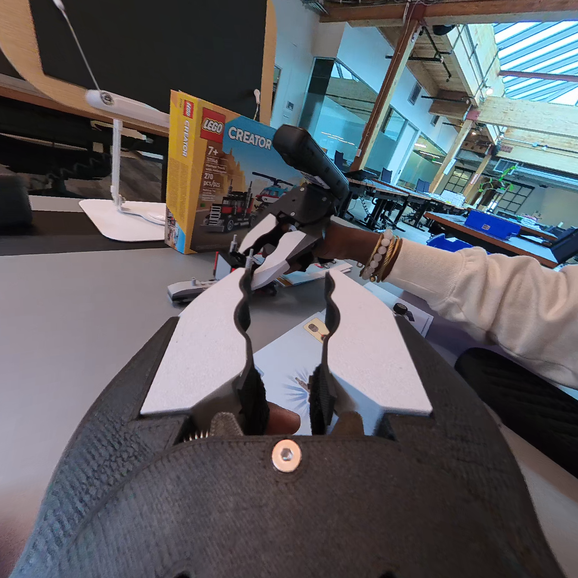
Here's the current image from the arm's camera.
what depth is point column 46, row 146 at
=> 122.4cm
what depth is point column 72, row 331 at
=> 19.8cm
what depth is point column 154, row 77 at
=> 30.9cm
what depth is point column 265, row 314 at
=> 29.3cm
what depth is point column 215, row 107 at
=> 27.8cm
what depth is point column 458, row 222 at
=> 169.6cm
